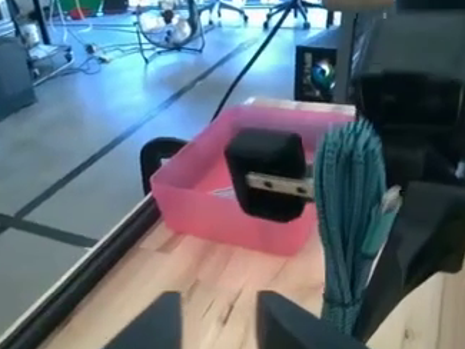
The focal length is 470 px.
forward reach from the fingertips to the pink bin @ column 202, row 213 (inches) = 16.0
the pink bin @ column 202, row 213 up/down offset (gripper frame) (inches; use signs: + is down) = 4.0
